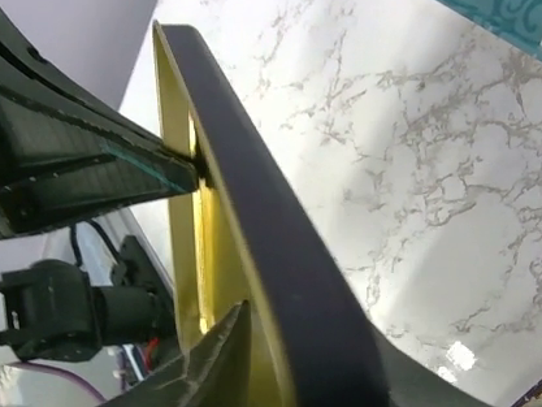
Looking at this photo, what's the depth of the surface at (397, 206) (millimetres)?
Around 336 millimetres.
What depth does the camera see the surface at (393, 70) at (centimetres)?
Around 34.9 centimetres.
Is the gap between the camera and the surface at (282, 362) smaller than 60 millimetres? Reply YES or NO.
NO.
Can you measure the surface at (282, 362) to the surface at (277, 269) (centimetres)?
Around 2.1 centimetres.
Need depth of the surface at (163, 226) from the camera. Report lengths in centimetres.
Around 56.4 centimetres.
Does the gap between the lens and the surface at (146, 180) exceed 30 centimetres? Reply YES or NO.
NO.
